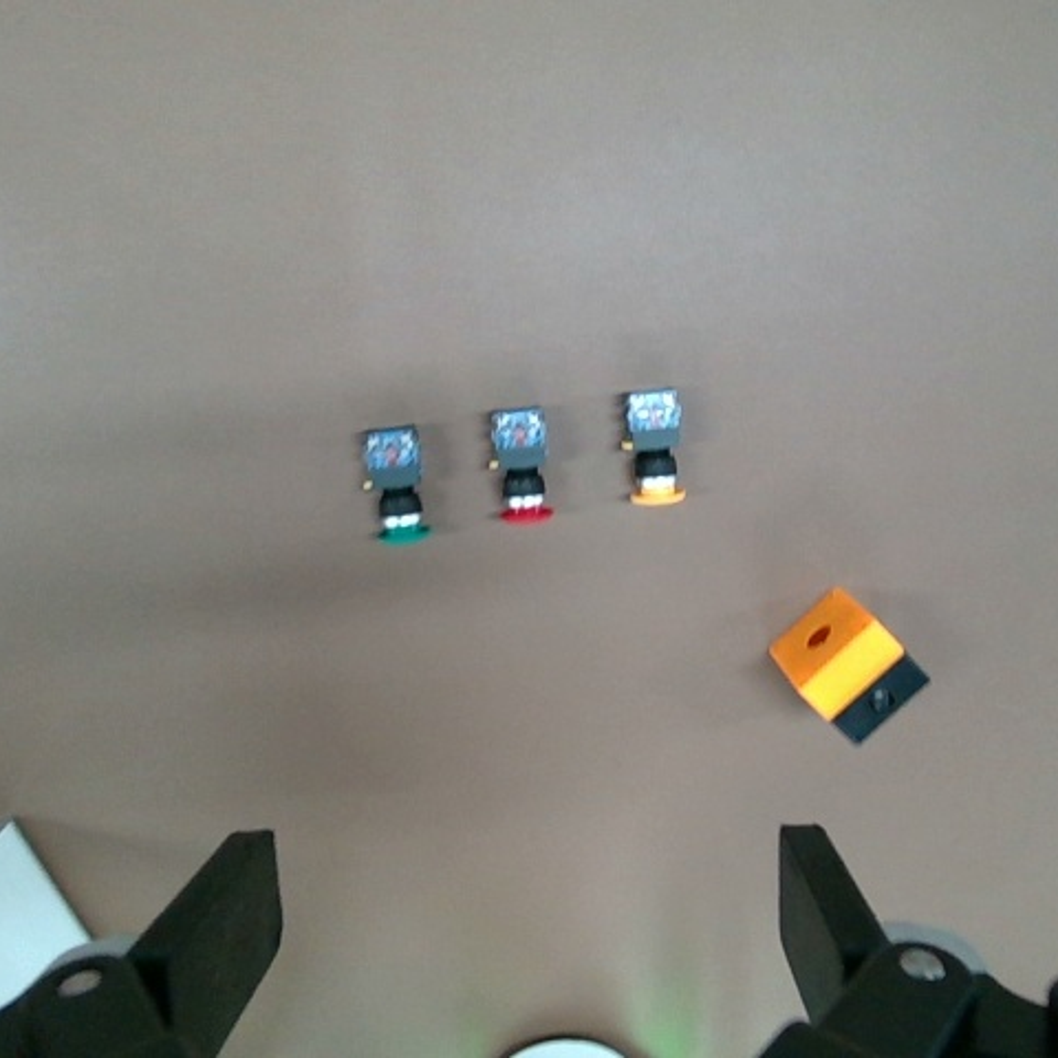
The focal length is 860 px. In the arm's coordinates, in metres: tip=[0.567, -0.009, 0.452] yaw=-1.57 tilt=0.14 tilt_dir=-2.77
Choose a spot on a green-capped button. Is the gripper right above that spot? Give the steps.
Green-capped button: pixel (400, 481)
Going straight down, the gripper lands at: (530, 469)
Offset right in the picture ≈ -0.087 m
Offset up in the picture ≈ -0.005 m
Picture right, in the arm's axes = (cos(yaw), sin(yaw)) = (cos(-1.57), sin(-1.57)) = (0.001, -1.000)
Picture up, in the arm's axes = (-sin(yaw), cos(yaw)) = (1.000, 0.001)
Move = offset right * picture right + offset up * picture up = -0.087 * (0.001, -1.000) + (-0.005) * (1.000, 0.001) = (-0.005, 0.087) m
New position = tip + move = (0.567, -0.009) + (-0.005, 0.087) = (0.562, 0.078) m
Length of the move = sqrt((-0.005)^2 + 0.087^2) = 0.087 m
Lined up (within 0.02 m)? 0.087 >= 0.02, so no
